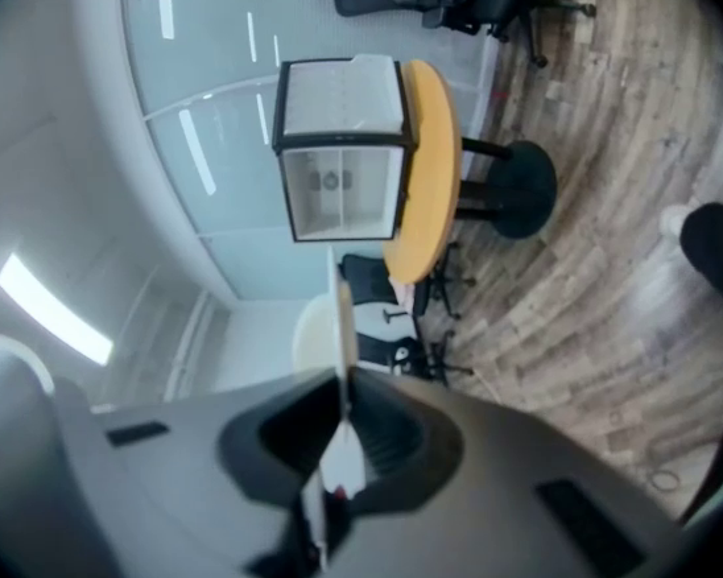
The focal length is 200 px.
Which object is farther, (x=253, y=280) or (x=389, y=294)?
(x=253, y=280)

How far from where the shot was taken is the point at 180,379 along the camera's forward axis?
5.033ft

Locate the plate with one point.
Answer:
(343,335)

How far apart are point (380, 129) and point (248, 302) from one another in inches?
102.43

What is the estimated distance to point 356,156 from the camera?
747 mm

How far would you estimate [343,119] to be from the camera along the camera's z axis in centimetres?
49.3

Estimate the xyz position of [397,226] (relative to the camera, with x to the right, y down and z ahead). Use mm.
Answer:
(160, -269, 829)

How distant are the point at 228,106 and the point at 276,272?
5.159 feet

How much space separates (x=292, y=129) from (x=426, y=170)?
437 millimetres

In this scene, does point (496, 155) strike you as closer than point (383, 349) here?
Yes

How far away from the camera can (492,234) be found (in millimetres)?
1168

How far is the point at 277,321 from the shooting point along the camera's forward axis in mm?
2363

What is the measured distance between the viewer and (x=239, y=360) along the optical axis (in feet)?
6.80

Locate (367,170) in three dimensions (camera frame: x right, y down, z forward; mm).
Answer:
(34, -525, 798)

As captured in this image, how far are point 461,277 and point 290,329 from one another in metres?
1.91

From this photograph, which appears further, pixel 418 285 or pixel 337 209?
pixel 418 285

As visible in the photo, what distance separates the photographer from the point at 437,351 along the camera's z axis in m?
1.86

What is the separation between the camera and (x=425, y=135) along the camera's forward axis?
19.48 inches
